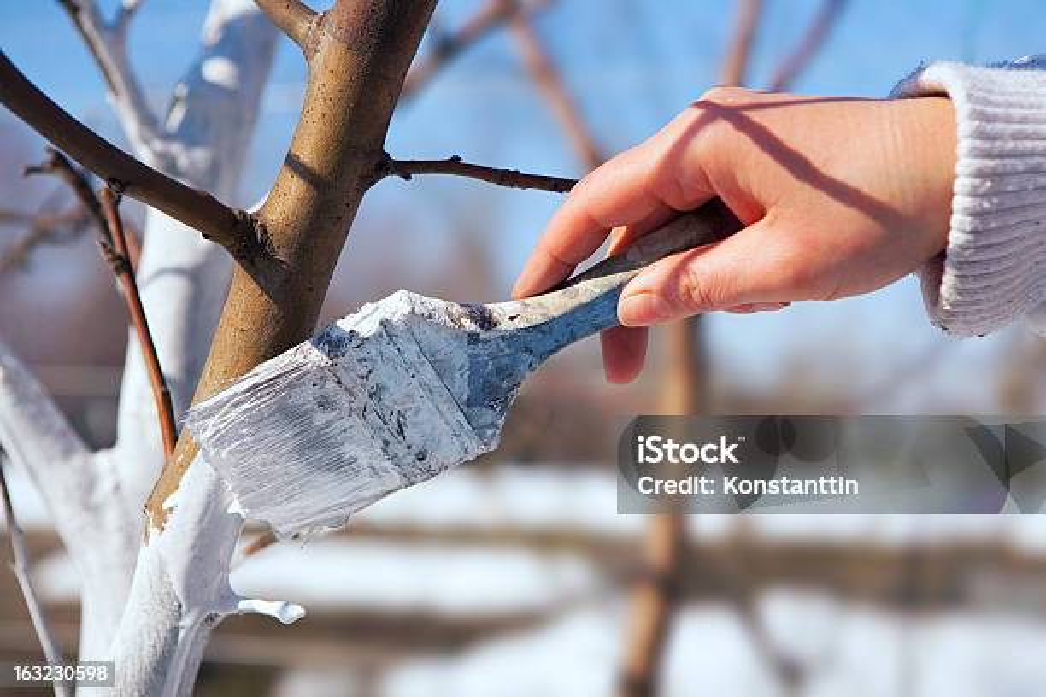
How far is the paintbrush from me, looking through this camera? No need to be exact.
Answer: About 54 centimeters
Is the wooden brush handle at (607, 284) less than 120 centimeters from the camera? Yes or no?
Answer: Yes
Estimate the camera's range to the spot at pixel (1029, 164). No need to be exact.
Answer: About 54 centimeters
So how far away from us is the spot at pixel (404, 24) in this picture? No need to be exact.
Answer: About 56 centimeters
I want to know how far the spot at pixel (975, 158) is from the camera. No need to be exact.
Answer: About 53 centimeters
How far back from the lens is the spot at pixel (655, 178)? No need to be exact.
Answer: About 57 centimeters
